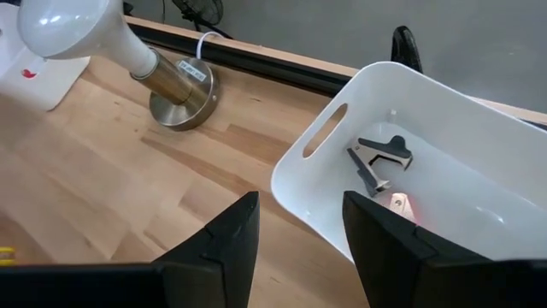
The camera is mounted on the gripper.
Question: left or right to line up w/ the white bin seen at x=444, y=112?
Answer: Right.

Question: how far do the fingers have to go forward to get to the dark staple remover seen at x=395, y=147
Answer: 5.0 in.

Question: What's the horizontal offset of the dark staple remover seen at x=395, y=147 from the tool tip in this view?
Answer: Right by 3.5 in.

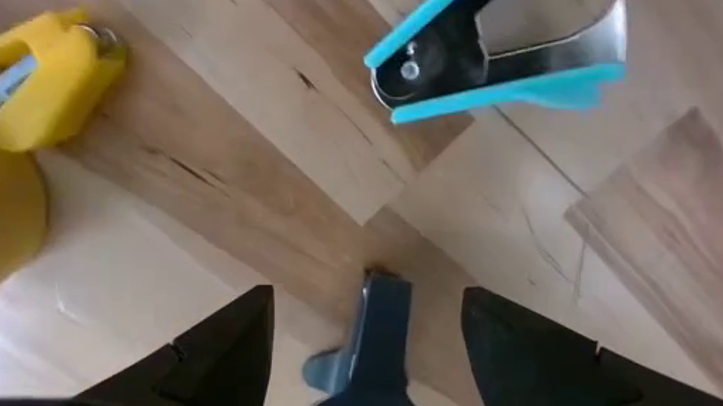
Question: left or right to line up w/ the teal stapler remover seen at x=498, y=60?
Answer: Right.

Question: how far do the fingers have to go forward to get to the teal stapler remover seen at x=498, y=60
Answer: 1.0 in.

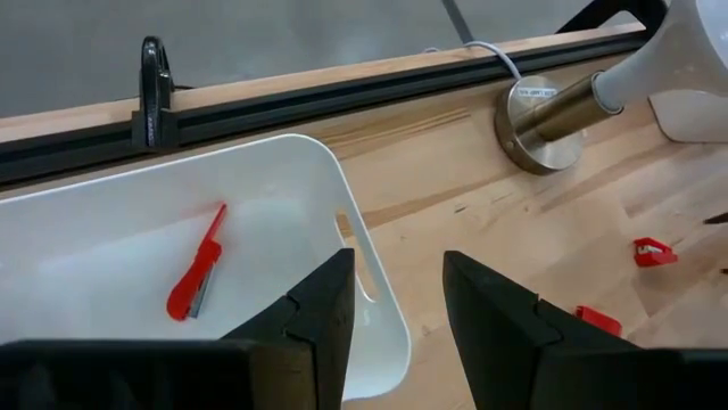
Question: left or right to line up w/ the red stapler?
Answer: Left.

Question: how far do the fingers have to go forward to get to the white bin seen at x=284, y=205
Answer: 6.0 in.

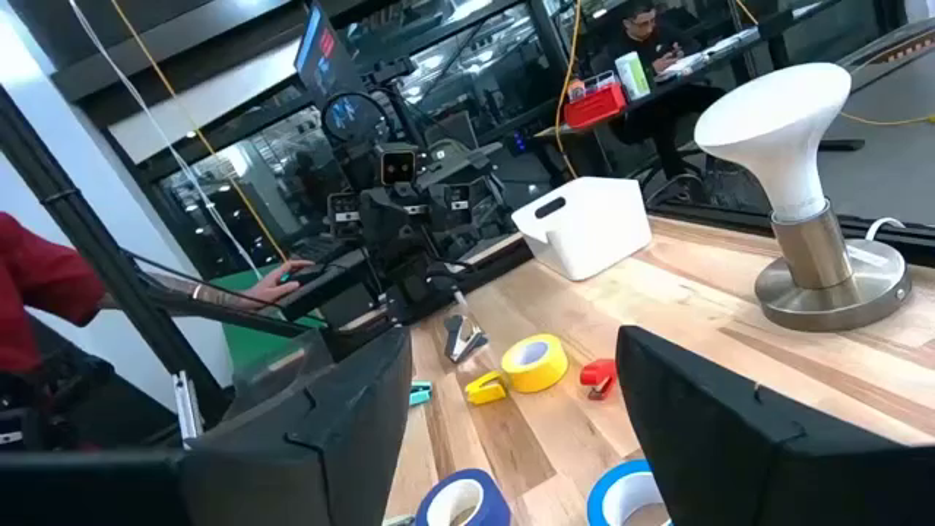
Question: left or right to line up w/ the yellow roll seen at x=535, y=363?
Answer: Right.

Question: how far do the fingers have to go forward to get to the yellow roll seen at x=535, y=363
Answer: 11.0 in.

